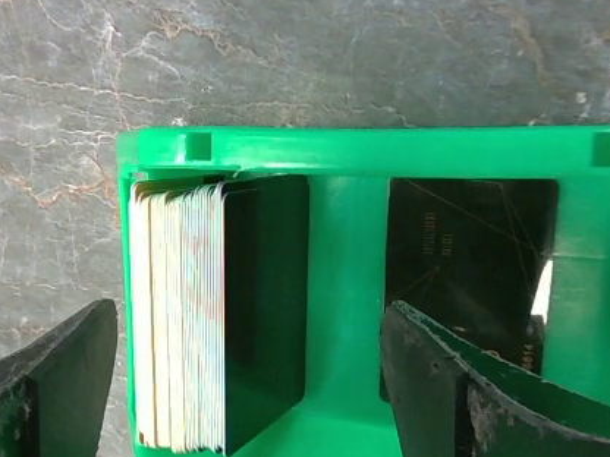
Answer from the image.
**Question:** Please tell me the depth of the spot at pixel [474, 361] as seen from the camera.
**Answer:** Looks like 10.3 cm.

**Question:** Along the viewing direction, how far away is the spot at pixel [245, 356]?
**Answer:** About 18.3 cm.

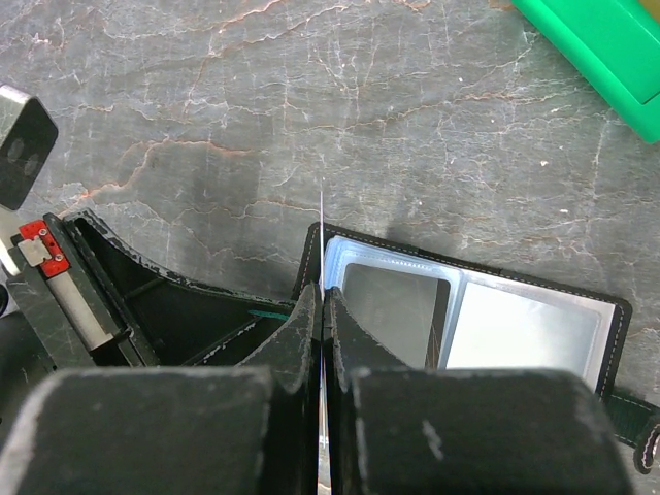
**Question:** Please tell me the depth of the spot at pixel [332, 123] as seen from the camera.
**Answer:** Looks like 24.1 cm.

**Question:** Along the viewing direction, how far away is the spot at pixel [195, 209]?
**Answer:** About 26.7 cm.

